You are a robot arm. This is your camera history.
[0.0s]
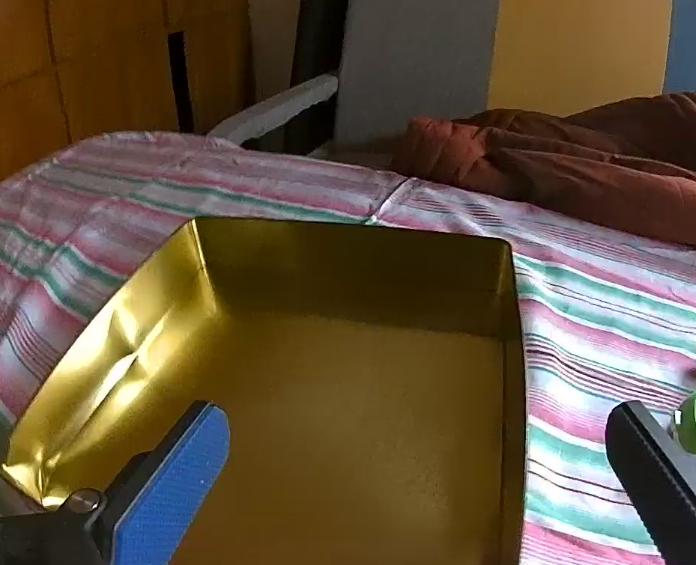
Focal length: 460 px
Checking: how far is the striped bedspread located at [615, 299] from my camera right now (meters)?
0.346

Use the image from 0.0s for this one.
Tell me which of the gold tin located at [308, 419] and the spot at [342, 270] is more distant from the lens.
spot at [342, 270]

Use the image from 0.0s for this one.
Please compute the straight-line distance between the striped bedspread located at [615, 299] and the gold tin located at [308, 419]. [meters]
0.271

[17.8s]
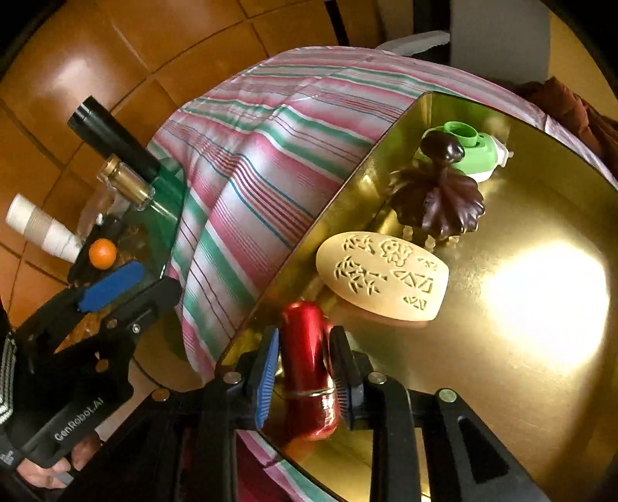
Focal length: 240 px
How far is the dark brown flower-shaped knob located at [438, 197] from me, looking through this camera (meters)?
0.109

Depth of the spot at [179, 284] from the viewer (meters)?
0.124

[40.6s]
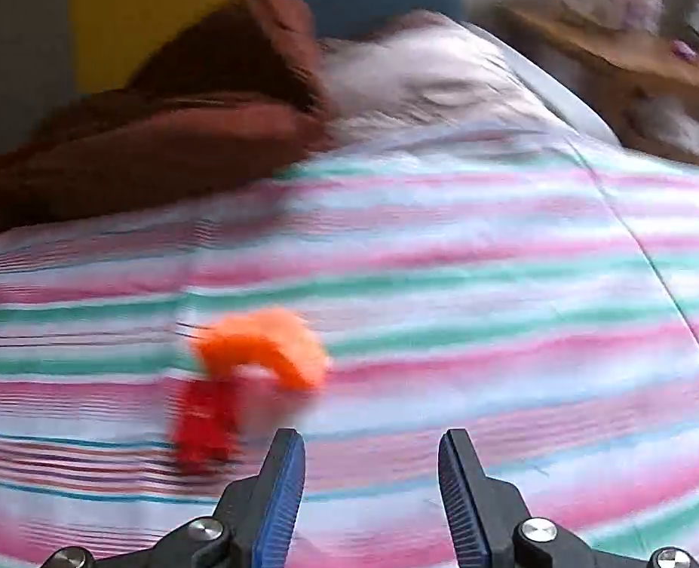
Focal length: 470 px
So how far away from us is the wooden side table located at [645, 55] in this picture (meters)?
0.684

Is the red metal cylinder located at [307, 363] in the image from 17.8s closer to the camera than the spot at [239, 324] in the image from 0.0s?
yes

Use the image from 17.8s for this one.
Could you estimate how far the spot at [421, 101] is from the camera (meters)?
0.143

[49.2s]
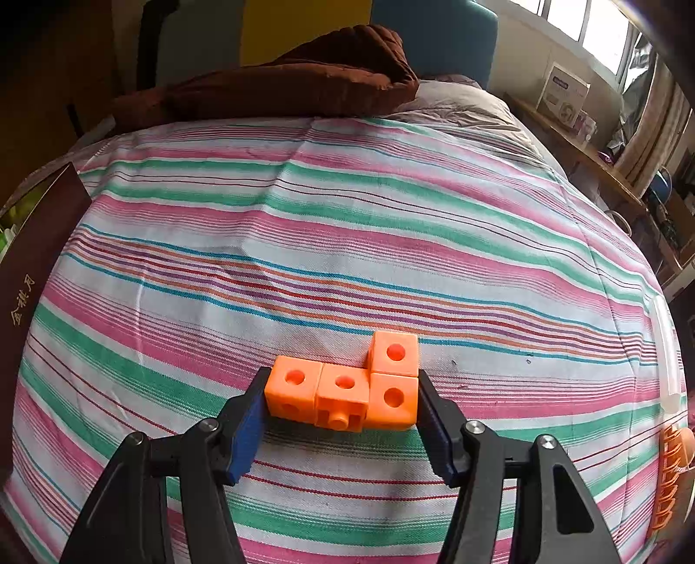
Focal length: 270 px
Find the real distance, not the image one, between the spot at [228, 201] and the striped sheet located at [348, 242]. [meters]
0.095

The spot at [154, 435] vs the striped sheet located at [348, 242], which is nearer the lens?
spot at [154, 435]

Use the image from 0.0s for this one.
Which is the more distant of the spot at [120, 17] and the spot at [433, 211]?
spot at [120, 17]

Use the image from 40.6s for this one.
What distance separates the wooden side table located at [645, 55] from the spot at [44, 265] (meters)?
0.991

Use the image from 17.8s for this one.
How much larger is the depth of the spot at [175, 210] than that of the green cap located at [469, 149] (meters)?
0.147

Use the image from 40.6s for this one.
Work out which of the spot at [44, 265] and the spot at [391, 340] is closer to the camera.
spot at [391, 340]

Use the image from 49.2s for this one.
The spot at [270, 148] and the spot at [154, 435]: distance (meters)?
0.243

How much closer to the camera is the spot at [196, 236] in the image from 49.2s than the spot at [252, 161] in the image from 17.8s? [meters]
0.081

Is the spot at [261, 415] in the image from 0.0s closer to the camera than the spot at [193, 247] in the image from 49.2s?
no

